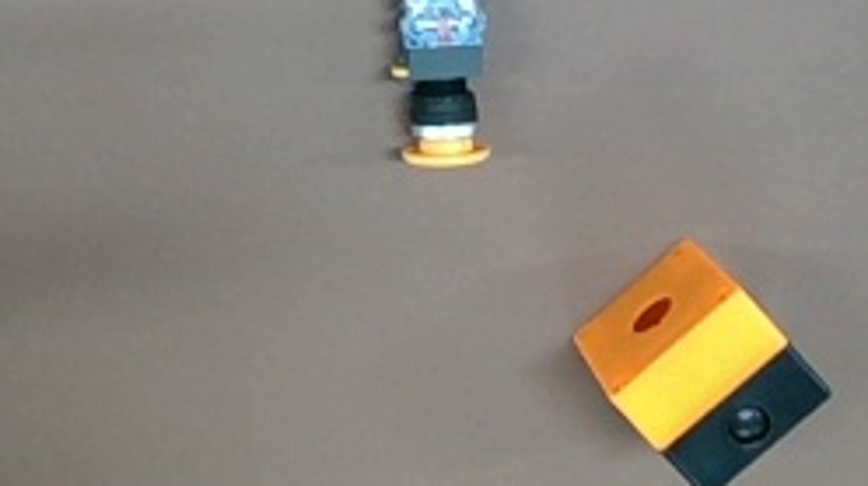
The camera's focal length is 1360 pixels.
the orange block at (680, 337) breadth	2.7 inches
